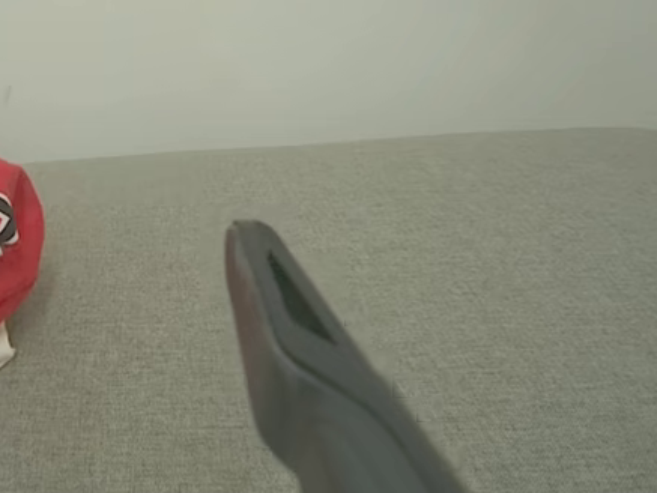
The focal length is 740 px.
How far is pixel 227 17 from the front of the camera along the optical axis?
59.2cm

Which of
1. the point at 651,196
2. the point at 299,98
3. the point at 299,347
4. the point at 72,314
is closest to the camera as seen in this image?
the point at 299,347

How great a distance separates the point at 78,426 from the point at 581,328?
0.642 ft

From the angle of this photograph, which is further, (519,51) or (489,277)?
(519,51)

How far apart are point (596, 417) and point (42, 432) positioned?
0.19 metres

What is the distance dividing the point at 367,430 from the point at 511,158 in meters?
0.42

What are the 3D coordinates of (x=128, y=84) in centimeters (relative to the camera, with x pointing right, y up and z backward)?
(-16.3, 13.6, -59.9)

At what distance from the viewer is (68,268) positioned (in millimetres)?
326

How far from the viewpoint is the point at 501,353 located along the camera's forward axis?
0.30 metres

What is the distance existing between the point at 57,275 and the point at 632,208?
28.6 centimetres

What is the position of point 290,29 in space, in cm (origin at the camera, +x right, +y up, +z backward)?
(-2.9, 17.6, -60.8)

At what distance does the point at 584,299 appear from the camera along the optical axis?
0.34 m

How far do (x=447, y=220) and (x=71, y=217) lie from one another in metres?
0.19

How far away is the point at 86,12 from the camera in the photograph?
56.6cm

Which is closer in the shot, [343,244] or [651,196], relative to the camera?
[343,244]

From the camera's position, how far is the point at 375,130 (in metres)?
0.66

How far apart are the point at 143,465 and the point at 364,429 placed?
174 millimetres

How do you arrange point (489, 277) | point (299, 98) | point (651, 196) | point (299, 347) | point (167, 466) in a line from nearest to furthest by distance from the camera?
point (299, 347) → point (167, 466) → point (489, 277) → point (651, 196) → point (299, 98)

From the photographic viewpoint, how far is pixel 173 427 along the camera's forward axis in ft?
0.82

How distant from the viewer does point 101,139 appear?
0.61m

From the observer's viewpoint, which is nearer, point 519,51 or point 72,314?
point 72,314

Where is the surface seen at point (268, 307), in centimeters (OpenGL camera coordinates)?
(-0.8, -0.8, -9.6)

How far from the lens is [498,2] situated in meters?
0.63
